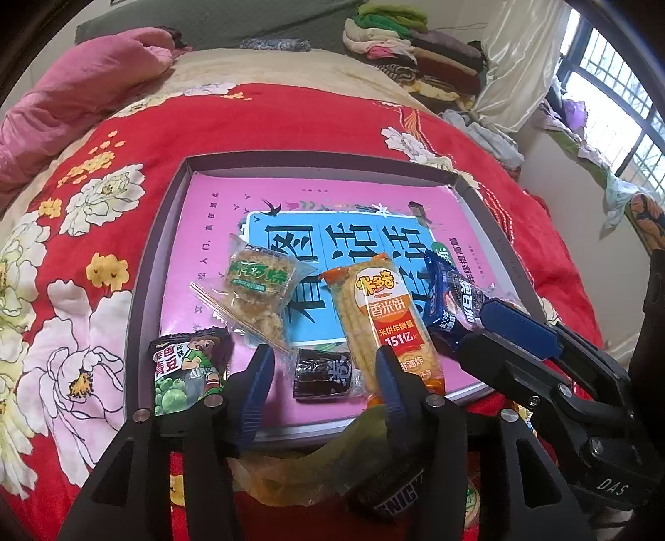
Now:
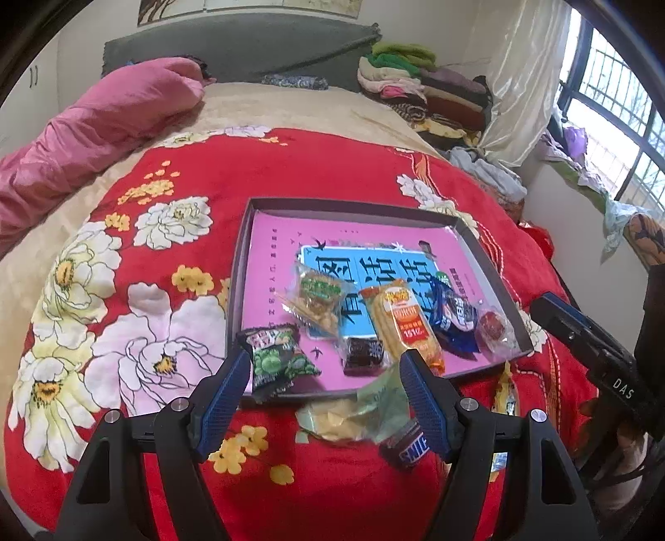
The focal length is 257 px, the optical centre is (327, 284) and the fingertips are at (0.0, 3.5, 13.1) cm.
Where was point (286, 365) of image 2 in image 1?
[195, 403]
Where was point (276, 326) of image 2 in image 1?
[200, 332]
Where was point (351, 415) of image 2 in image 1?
[295, 480]
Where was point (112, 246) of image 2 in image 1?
[39, 238]
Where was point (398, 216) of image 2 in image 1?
[382, 170]
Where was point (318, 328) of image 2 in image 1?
[255, 335]
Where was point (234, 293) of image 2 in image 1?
[146, 287]
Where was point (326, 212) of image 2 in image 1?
[284, 168]
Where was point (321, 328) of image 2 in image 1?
[259, 335]
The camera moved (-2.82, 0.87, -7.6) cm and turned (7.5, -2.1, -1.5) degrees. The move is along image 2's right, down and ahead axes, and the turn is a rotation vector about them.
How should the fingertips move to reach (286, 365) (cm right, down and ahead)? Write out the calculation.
Match in image 1: (195, 403)
Lens distortion: too large to triangulate
Depth ≈ 16.2 cm
Right of the camera ≈ -2.7 cm
Down from the camera ≈ 5.3 cm
Offset = (right, down, depth) − fingertips = (-2.7, 5.3, 16.2) − (0.0, 3.5, 13.1) = (-2.7, 1.8, 3.1) cm
If I closed now, would that point be between the fingertips? no
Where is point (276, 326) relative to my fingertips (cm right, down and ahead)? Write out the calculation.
Match in image 1: (200, 332)
Lens distortion: too large to triangulate
Depth ≈ 20.4 cm
Right of the camera = (x − centre x) × depth ÷ focal length = (276 − 327) × 20.4 ÷ 257 = -4.0 cm
Down from the camera = (y − centre y) × depth ÷ focal length = (326 − 284) × 20.4 ÷ 257 = 3.3 cm
Offset = (right, down, depth) − fingertips = (-4.0, 3.3, 20.4) − (0.0, 3.5, 13.1) = (-4.0, -0.2, 7.3) cm
If I closed now, would that point be between the fingertips? no
